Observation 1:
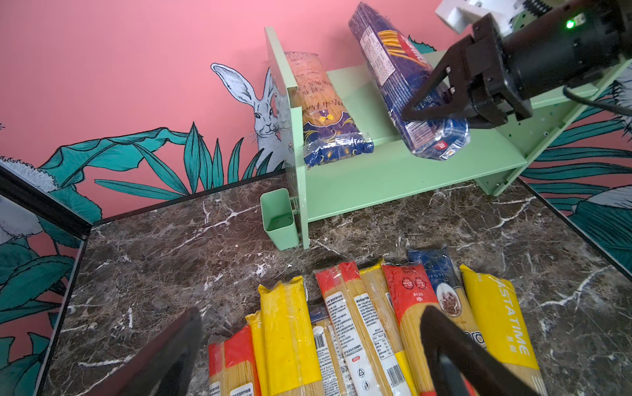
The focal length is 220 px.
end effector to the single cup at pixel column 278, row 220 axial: 0.375 metres
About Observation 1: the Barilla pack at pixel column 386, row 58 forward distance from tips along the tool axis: 0.276 metres
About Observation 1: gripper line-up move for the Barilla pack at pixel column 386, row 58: right 0.106 metres, up 0.103 metres
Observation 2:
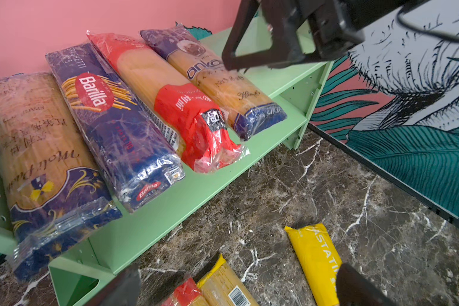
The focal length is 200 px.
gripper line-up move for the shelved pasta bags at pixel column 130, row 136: left 0.100 metres, up 0.021 metres
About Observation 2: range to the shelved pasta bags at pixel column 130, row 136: 0.193 metres
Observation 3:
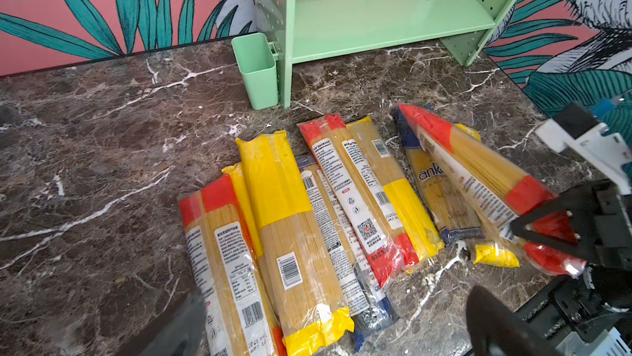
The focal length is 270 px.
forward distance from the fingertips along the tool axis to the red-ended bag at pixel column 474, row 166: 0.237 metres
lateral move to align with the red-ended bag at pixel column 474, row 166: right 0.188 metres
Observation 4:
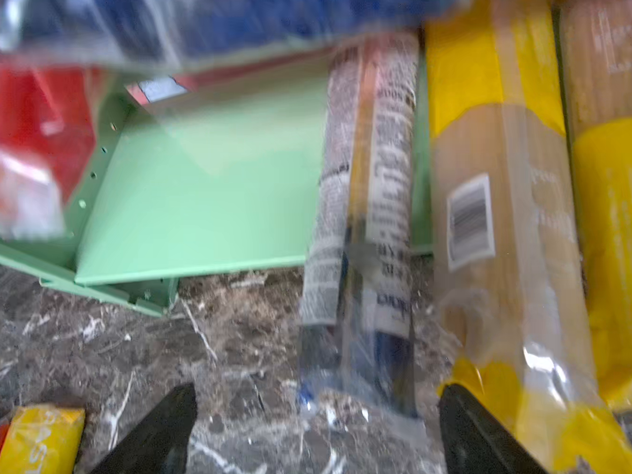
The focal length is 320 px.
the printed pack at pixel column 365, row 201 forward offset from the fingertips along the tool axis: 0.102 metres
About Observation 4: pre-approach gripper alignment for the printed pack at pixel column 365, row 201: right 0.030 metres, up 0.015 metres
